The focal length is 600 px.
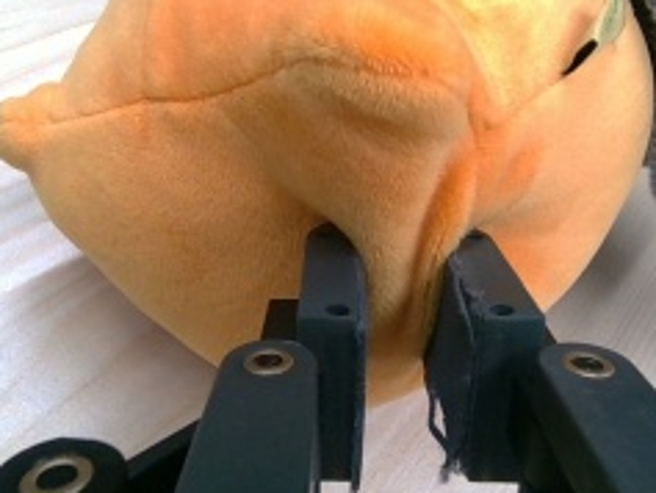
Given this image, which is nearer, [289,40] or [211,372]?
[289,40]

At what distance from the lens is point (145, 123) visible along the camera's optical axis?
0.103 meters

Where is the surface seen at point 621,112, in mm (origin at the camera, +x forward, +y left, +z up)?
(122, -61, 28)

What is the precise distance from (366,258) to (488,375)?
0.028m

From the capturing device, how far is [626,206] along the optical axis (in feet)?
0.839

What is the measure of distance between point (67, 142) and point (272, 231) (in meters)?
0.043

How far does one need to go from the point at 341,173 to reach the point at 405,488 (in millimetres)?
100

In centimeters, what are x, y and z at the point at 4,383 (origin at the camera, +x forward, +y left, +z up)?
(14.3, 7.6, -3.2)

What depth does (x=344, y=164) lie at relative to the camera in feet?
0.296

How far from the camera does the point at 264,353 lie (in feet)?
0.246

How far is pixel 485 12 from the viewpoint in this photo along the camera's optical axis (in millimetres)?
109

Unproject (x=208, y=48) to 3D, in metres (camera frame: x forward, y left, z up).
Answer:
(0.095, 0.019, 0.031)

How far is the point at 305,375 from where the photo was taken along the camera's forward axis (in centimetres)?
7.1

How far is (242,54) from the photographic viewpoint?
9.2cm

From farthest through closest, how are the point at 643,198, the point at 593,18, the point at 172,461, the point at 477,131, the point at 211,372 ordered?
1. the point at 643,198
2. the point at 211,372
3. the point at 593,18
4. the point at 477,131
5. the point at 172,461

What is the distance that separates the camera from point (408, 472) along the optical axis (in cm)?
15.9

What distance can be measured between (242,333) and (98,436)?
1.99 inches

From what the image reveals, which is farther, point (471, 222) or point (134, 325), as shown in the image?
point (134, 325)

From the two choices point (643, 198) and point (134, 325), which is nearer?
point (134, 325)

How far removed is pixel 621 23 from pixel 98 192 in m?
0.103

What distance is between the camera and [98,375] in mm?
150

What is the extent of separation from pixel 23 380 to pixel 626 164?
0.148m

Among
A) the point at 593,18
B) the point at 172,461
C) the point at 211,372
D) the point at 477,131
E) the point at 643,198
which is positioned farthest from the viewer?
the point at 643,198
